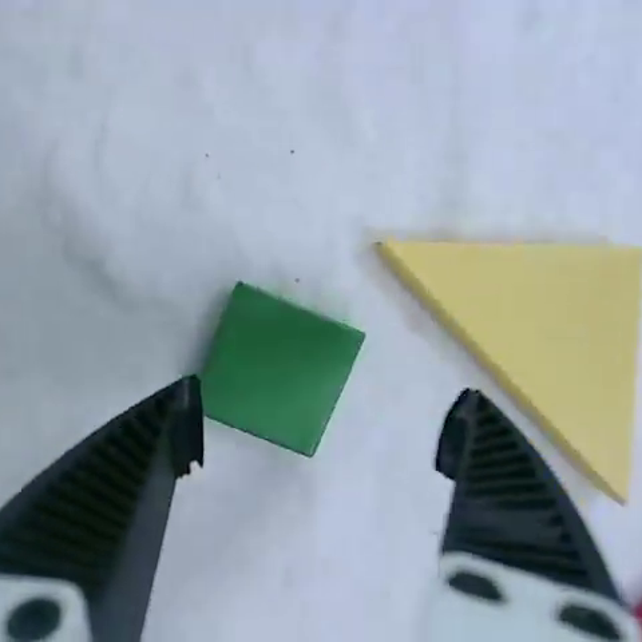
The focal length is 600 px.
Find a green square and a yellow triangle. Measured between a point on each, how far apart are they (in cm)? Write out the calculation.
Green square: at (281, 360), depth ~ 15.7 cm
Yellow triangle: at (543, 313), depth ~ 15.6 cm
Offset in the image plane ~ 6.9 cm
Depth offset = 15.7 - 15.6 = 0.1 cm
Distance = sqrt(offset in the image plane**2 + depth offset**2) = sqrt(6.9**2 + 0.1**2) = 6.9 cm
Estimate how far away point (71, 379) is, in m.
0.16
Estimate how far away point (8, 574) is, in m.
0.08
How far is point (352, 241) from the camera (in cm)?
15.8
